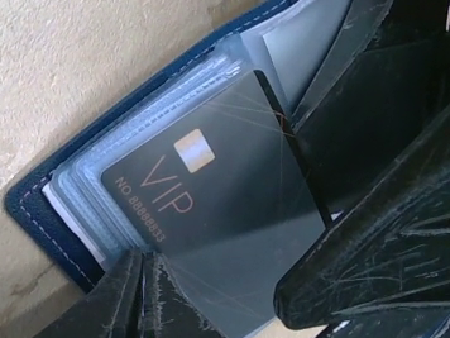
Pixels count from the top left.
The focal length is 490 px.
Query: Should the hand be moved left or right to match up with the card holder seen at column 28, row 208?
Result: left
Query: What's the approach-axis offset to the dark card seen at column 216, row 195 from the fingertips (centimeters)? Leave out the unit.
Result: 1.5
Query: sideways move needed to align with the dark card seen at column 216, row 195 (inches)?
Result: right 0.9
